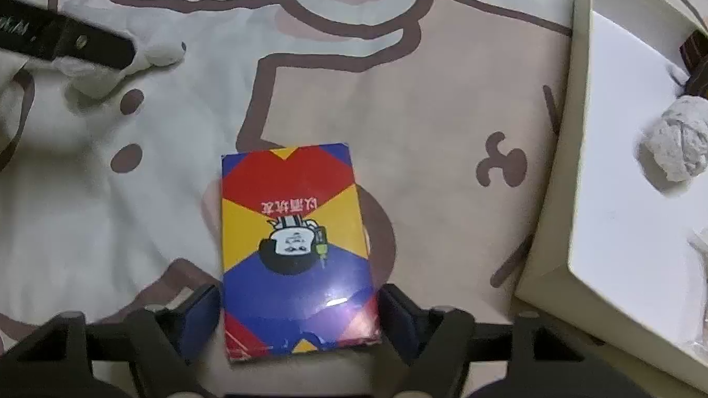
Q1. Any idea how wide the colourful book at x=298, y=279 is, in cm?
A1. Looks like 5.3 centimeters.

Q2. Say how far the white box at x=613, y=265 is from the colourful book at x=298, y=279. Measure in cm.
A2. Just about 17.2 centimeters.

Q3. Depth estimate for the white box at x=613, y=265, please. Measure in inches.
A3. The camera is 6.2 inches from the white box at x=613, y=265.

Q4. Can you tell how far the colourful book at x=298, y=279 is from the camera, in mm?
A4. It's 132 millimeters away.

